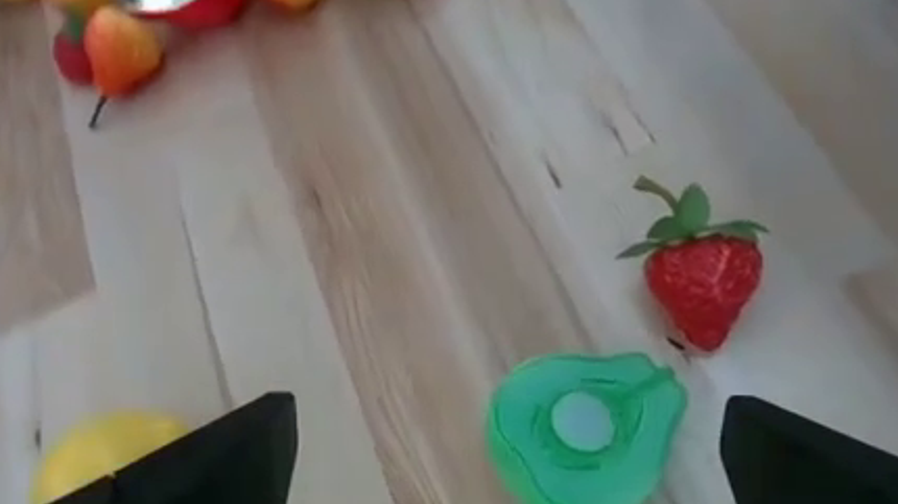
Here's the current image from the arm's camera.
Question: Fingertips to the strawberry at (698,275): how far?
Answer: 10.6 cm.

